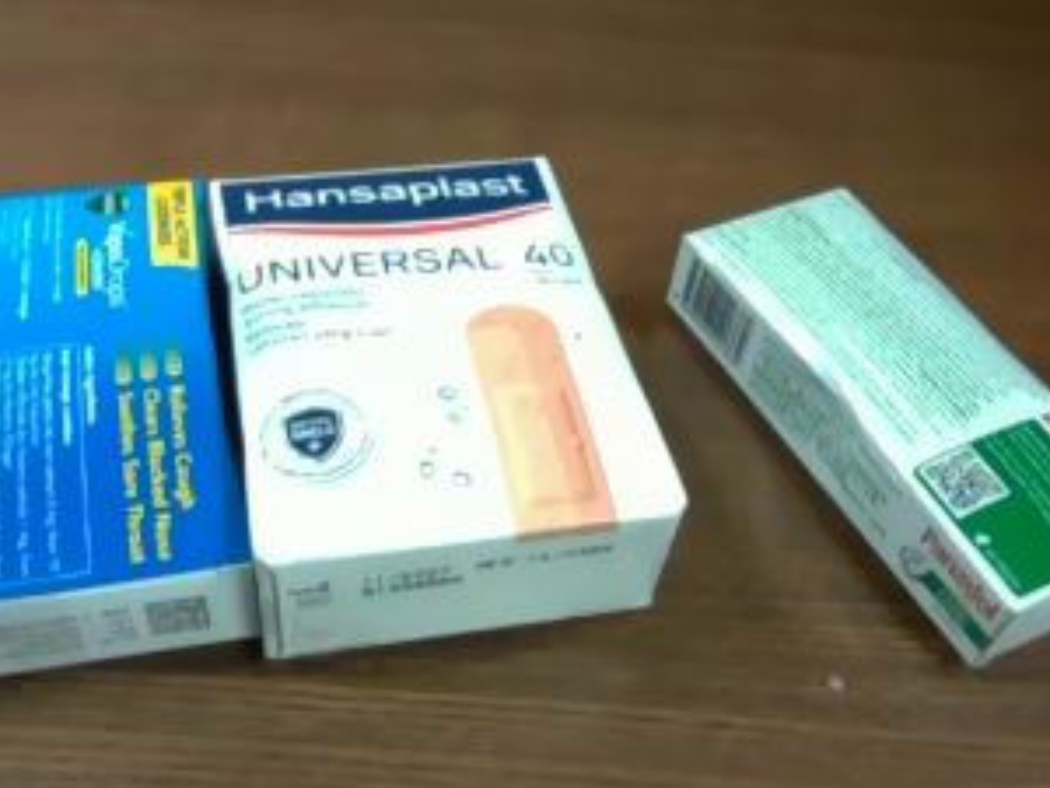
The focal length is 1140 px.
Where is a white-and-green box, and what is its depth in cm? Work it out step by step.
Location: (915, 418)
Endpoints: (824, 485), (1000, 340)
Size in the image = sqrt((1000 - 824)^2 + (485 - 340)^2) = 228 px
Actual size: about 5.3 cm
Distance from the camera = focal length * actual size / size in the image = 1140 * 5.3 / 228 = 26.5 cm
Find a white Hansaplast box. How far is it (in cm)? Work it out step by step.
Location: (425, 401)
Endpoints: (239, 421), (632, 374)
Size in the image = sqrt((632 - 239)^2 + (421 - 374)^2) = 396 px
Actual size: about 7.7 cm
Distance from the camera = focal length * actual size / size in the image = 1140 * 7.7 / 396 = 22.2 cm
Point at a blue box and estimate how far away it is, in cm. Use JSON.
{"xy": [8, 450], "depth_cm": 21.4}
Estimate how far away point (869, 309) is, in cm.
26.4
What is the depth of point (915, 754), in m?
0.230
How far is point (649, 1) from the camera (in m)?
0.393
